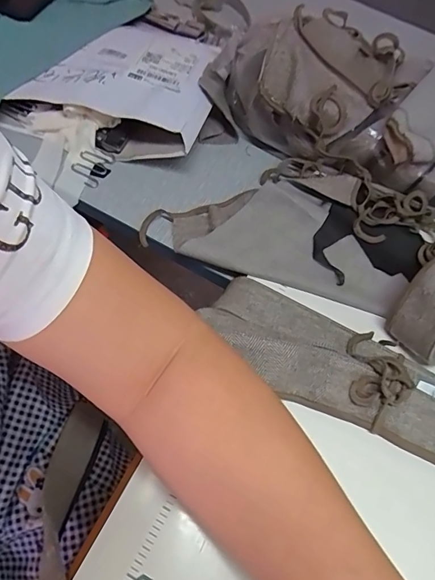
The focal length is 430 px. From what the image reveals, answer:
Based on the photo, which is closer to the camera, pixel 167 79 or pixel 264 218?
pixel 264 218

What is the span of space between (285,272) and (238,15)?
0.47 m

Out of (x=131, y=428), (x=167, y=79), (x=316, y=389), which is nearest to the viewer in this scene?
(x=131, y=428)

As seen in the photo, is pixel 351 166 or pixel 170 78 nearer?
pixel 351 166

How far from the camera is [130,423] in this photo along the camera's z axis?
271mm

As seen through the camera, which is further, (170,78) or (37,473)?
(170,78)

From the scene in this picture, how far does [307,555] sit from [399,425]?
8.06 inches

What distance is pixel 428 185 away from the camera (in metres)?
0.47

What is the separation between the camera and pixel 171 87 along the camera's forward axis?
52.2 centimetres

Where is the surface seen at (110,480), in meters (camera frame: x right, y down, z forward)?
(-0.124, 0.222, 0.497)

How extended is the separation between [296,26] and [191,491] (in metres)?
0.47

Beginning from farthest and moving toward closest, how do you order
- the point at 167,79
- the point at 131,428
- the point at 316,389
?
the point at 167,79, the point at 316,389, the point at 131,428

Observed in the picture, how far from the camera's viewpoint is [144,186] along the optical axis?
499 mm

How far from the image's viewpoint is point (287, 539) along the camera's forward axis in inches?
8.21

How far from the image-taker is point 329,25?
1.697 feet

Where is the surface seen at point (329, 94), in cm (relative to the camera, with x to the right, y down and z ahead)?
(12.0, -21.1, 46.1)

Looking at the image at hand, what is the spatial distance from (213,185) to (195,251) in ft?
0.34

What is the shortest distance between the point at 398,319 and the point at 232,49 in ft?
1.21

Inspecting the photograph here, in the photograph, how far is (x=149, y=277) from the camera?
0.913 feet

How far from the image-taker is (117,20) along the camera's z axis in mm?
638

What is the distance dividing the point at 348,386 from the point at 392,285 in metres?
0.12

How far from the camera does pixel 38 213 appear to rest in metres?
0.21

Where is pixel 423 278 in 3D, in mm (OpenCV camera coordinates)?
(192, -10, 398)
